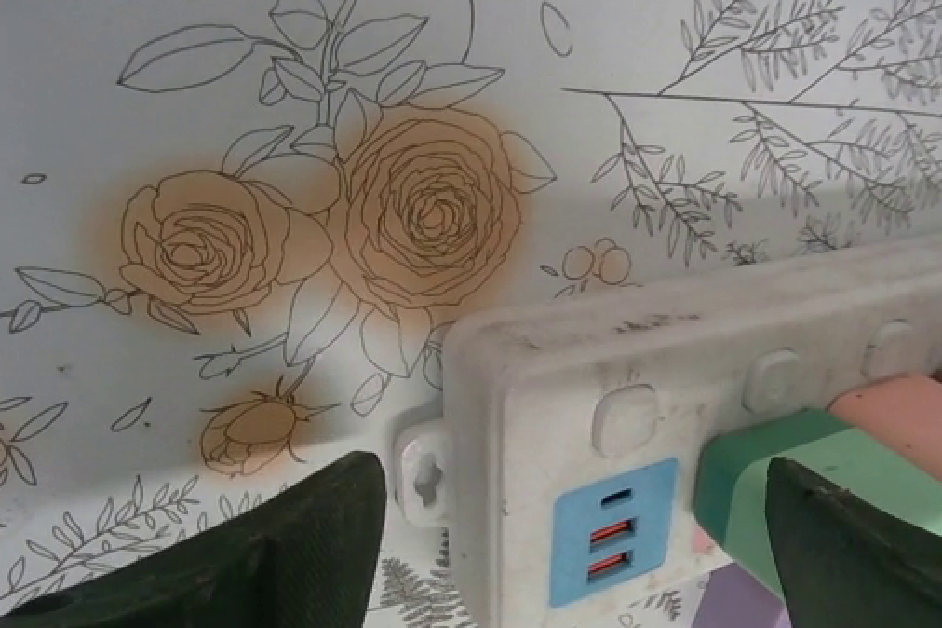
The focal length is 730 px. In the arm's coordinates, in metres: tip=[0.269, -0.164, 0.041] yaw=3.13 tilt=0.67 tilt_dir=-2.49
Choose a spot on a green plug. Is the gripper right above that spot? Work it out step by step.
Green plug: pixel (840, 451)
Where the gripper would land: (564, 462)
Gap right in the image: about 0.063 m
Gap up in the image: about -0.007 m
Image right, in the arm's axes = (cos(yaw), sin(yaw)) = (cos(3.13), sin(3.13)) = (-1.000, 0.012)
Image up, in the arm's axes = (-sin(yaw), cos(yaw)) = (-0.012, -1.000)
Move = gap right * image right + gap up * image up = 0.063 * (-1.000, 0.012) + (-0.007) * (-0.012, -1.000) = (-0.063, 0.008) m
Target = tip + move = (0.269, -0.164) + (-0.063, 0.008) = (0.206, -0.156) m
Distance to move = sqrt((-0.063)^2 + 0.008^2) = 0.064 m
Lined up (within 0.02 m)? 0.064 >= 0.02, so no
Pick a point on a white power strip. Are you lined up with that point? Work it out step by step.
White power strip: pixel (579, 394)
Where the gripper would land: (564, 462)
Gap right in the image: about 0.004 m
Gap up in the image: about 0.015 m
Image right, in the arm's axes = (cos(yaw), sin(yaw)) = (cos(3.13), sin(3.13)) = (-1.000, 0.012)
Image up, in the arm's axes = (-sin(yaw), cos(yaw)) = (-0.012, -1.000)
Move = gap right * image right + gap up * image up = 0.004 * (-1.000, 0.012) + 0.015 * (-0.012, -1.000) = (-0.004, -0.015) m
Target = tip + move = (0.269, -0.164) + (-0.004, -0.015) = (0.265, -0.179) m
Distance to move = sqrt((-0.004)^2 + (-0.015)^2) = 0.016 m
Lined up (within 0.02 m)? 0.016 < 0.02, so yes
